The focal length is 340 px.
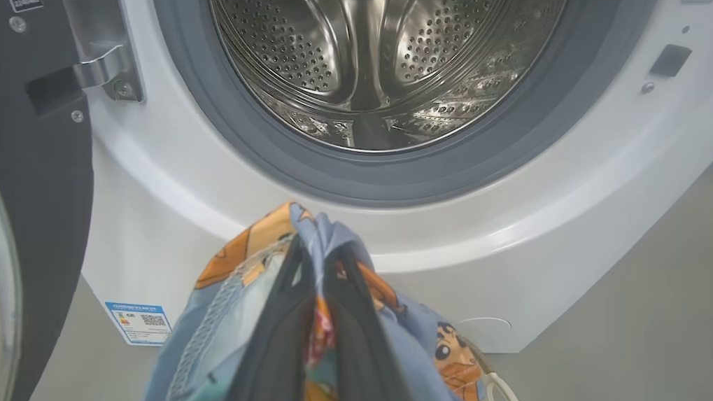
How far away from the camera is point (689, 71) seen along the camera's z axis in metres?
0.26

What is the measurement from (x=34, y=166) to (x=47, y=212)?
28 mm

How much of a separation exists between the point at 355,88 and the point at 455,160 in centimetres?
28.2

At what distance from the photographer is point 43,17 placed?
0.473 ft

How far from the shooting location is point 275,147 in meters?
0.27

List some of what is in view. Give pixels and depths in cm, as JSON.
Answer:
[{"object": "small blue label sticker", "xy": [140, 321], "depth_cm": 40.0}]

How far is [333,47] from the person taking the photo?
1.657 ft

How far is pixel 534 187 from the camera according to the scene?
331 millimetres

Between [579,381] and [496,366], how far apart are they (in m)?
0.12

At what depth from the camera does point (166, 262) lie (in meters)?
0.33

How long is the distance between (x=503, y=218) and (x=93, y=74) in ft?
1.15

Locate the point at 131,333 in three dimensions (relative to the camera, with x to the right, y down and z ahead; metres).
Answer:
(-0.281, 0.168, 0.420)

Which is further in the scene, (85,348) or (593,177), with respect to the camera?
(85,348)

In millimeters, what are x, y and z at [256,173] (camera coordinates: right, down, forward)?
(-84, -22, 284)

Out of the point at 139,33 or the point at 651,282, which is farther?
the point at 651,282

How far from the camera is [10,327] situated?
0.530ft

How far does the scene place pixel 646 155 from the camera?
0.30 m

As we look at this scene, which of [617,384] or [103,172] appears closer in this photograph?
[103,172]
